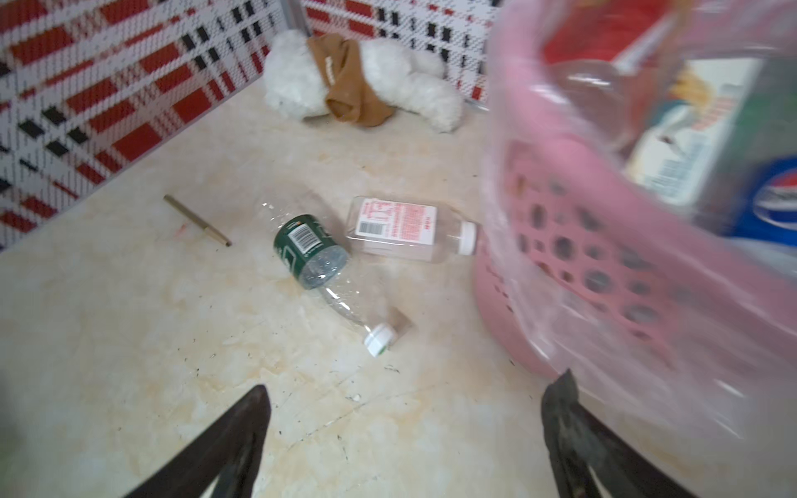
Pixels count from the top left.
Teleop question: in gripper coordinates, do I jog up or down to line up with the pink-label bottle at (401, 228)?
down
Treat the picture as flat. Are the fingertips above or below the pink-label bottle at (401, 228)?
below
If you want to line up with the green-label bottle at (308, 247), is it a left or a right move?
left
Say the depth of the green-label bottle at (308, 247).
~30.1 cm
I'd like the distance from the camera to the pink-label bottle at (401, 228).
~33.1 cm
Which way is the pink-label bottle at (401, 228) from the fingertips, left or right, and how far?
left: 0.2 cm
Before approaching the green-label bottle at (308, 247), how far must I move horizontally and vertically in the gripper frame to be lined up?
left: 10.2 cm / down: 4.8 cm
